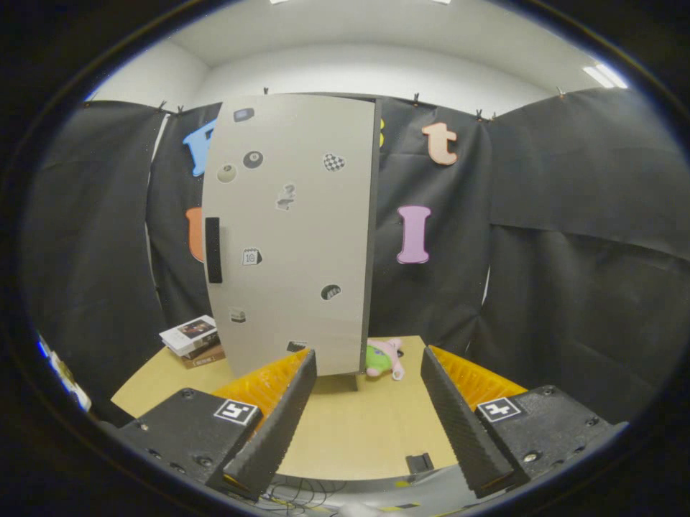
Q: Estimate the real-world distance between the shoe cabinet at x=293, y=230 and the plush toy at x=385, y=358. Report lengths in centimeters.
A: About 56.5 centimeters
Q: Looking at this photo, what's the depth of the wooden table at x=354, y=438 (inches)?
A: About 16.2 inches
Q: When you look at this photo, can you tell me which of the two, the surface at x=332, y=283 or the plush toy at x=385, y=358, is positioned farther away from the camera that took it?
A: The plush toy at x=385, y=358
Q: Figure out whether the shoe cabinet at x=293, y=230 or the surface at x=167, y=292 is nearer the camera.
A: The shoe cabinet at x=293, y=230
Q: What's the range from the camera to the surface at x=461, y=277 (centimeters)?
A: About 111.3 centimeters
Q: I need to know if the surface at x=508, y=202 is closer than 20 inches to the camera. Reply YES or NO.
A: NO
